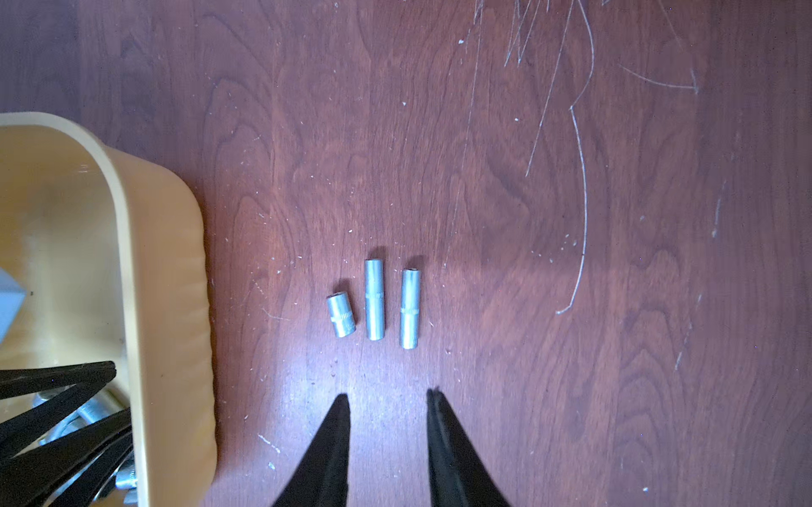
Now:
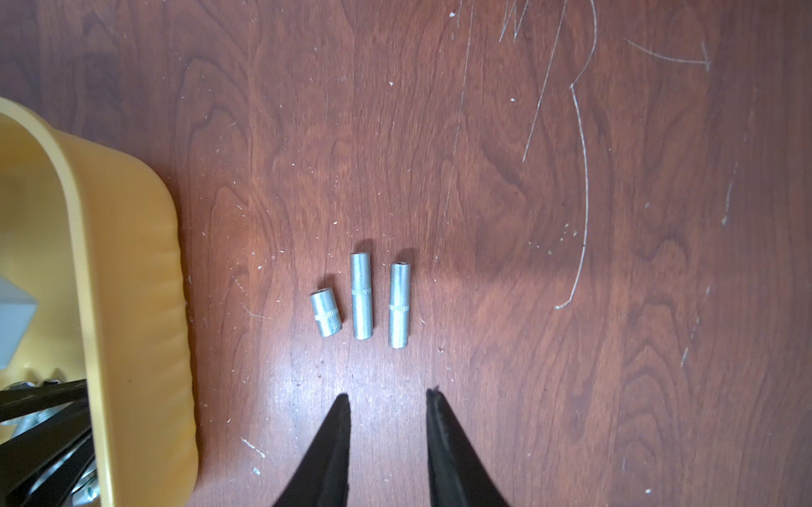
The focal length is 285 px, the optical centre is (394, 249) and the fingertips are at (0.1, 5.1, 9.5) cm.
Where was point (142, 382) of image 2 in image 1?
[172, 378]
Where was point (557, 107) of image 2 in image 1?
[557, 127]
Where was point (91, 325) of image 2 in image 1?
[134, 324]
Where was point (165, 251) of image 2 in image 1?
[193, 255]
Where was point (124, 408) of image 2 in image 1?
[158, 402]
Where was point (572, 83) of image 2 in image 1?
[572, 105]
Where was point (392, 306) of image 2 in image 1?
[403, 309]
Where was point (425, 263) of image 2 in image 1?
[434, 269]
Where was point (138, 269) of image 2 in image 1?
[171, 273]
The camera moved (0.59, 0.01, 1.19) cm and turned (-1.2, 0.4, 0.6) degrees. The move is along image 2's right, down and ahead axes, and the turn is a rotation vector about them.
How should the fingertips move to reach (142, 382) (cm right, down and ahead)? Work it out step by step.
In image 1: (172, 378)
Lens distortion: small
Without the rotation = (172, 378) rotated by (1.2, -0.4, -0.6) degrees = (172, 374)
Disparity in x = 172 - 142 = 30 px
Pixels from centre = 172 - 394 = -222 px
Depth = (focal length × move right - pixels from centre × move ahead) / disparity = (285 × 0.59 - (-222) × 1.19) / 30 = (168.15 - (-264.18)) / 30 = 432.33 / 30 = 14.4 cm
Right of the camera ≈ -12.7 cm
Down from the camera ≈ 6.3 cm
From the fingertips = (right, down, depth) - fingertips = (-12.7, 6.3, 14.4) - (0.1, 5.1, 9.5) = (-12.8, 1.2, 4.9) cm
Between the fingers? no
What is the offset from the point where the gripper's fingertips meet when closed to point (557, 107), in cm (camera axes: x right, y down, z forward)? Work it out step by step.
In image 1: (557, 127)
Lens distortion: small, but non-square pixels can throw off triangulation
Estimated depth ≈ 15.2 cm
Right of the camera ≈ 8.7 cm
Down from the camera ≈ -7.1 cm
From the fingertips = (right, down, depth) - fingertips = (8.7, -7.1, 15.2) - (0.1, 5.1, 9.5) = (8.6, -12.2, 5.7) cm
Between the fingers? no
